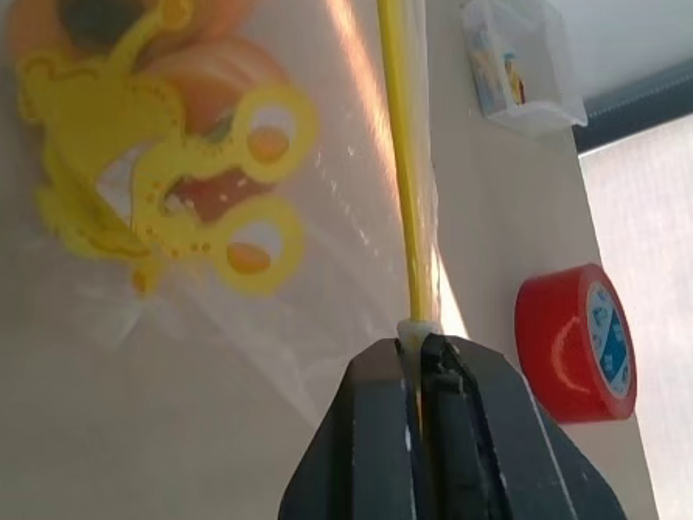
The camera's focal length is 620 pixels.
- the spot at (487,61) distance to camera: 17 inches
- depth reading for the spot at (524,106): 18 inches
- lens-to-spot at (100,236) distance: 7 inches
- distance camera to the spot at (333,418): 3 inches
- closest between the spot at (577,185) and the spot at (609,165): The spot at (577,185)
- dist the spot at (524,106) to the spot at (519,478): 17 inches
